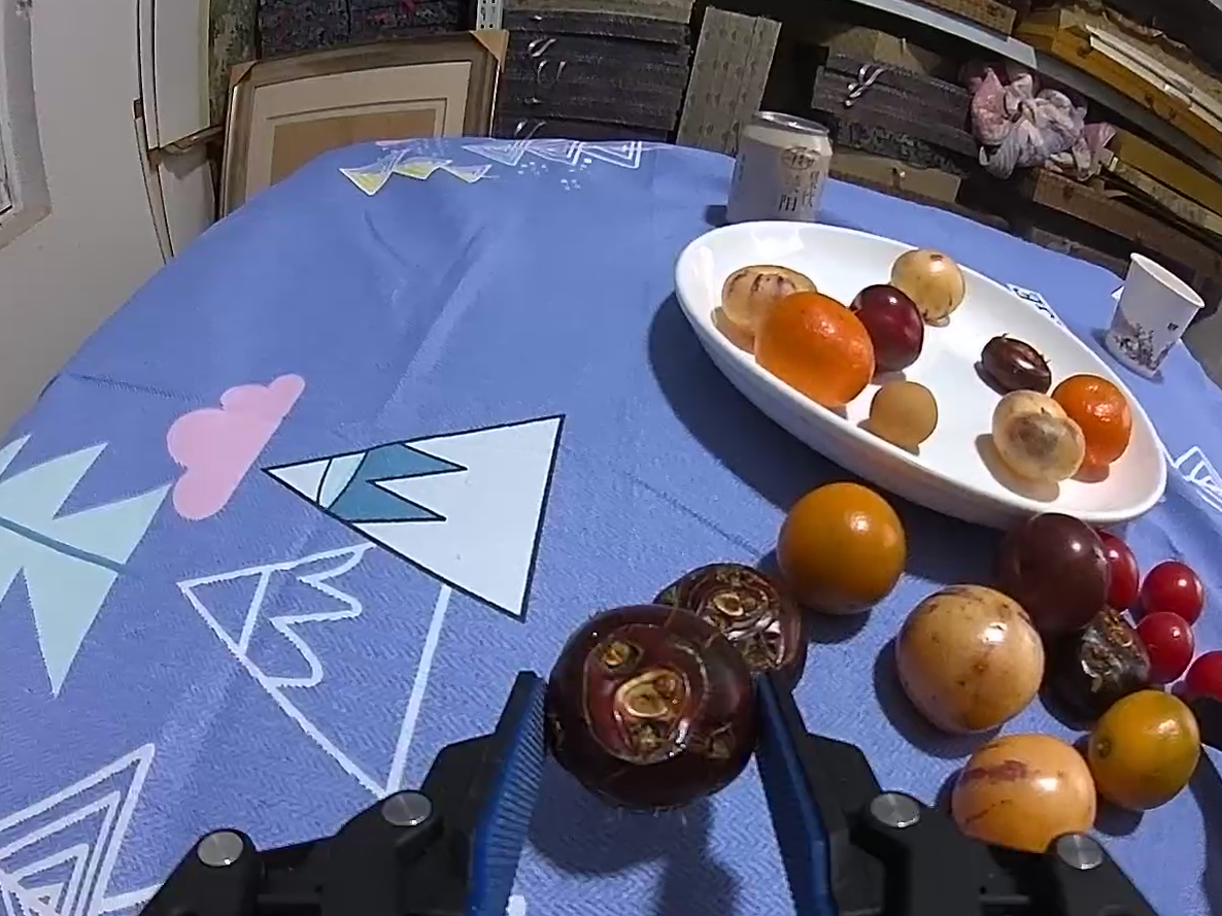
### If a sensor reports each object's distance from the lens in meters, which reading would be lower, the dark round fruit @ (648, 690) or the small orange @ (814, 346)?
the dark round fruit

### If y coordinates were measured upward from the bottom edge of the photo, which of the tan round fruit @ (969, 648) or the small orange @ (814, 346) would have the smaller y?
the tan round fruit

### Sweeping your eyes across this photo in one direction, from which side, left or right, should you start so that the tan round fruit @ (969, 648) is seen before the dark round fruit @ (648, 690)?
right

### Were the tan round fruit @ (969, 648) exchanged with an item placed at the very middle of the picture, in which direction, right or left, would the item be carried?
right

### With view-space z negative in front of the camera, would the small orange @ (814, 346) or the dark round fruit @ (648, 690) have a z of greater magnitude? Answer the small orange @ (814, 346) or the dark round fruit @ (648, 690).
the small orange

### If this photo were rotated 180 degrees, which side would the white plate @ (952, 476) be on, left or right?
left

